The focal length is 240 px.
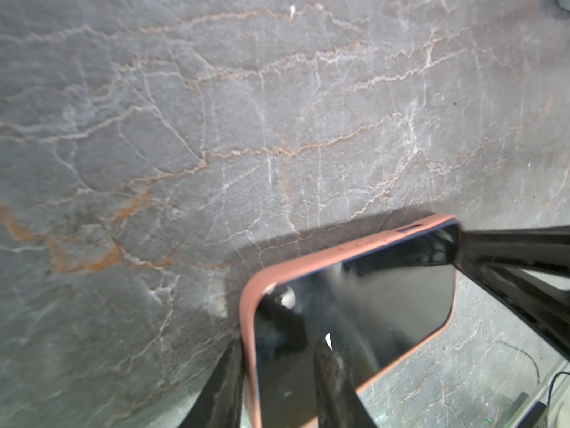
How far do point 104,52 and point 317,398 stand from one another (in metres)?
0.12

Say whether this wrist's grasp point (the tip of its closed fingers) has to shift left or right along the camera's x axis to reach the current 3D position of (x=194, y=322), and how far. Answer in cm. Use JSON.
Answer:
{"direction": "left", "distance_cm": 2.9}

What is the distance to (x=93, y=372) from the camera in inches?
2.87

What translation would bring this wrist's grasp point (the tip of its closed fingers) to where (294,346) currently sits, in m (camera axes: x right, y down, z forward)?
(0.008, 0.003, 0.008)

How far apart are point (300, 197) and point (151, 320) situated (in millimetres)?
70

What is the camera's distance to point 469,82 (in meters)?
0.16

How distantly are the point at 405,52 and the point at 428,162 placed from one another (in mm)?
59

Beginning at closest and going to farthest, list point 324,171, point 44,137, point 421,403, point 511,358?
point 44,137
point 324,171
point 421,403
point 511,358

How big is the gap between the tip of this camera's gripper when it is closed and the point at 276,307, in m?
0.01

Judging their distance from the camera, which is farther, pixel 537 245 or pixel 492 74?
pixel 492 74

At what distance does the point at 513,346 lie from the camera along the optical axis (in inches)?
11.06

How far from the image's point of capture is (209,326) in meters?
0.09

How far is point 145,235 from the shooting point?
7.5 cm

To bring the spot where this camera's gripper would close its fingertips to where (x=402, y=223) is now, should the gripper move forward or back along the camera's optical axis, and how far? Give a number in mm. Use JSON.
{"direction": "forward", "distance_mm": 49}

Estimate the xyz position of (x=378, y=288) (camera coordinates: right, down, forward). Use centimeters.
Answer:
(4.8, 3.6, 12.6)

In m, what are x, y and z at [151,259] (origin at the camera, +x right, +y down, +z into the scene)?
(-0.044, 0.014, 0.077)

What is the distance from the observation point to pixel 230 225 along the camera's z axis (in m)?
0.09

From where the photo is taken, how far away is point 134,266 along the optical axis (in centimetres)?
7.5

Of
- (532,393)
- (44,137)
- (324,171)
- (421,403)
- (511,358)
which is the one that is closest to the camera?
(44,137)

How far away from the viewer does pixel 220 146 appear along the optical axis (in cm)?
8.3

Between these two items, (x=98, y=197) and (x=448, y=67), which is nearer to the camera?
(x=98, y=197)

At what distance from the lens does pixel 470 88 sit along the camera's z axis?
6.29 inches

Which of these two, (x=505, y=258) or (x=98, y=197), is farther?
(x=505, y=258)

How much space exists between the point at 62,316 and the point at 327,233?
99mm

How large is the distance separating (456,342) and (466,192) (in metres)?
0.12

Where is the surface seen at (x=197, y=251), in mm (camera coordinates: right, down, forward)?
(-31, 13, 84)

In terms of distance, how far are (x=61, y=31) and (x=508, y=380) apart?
455 millimetres
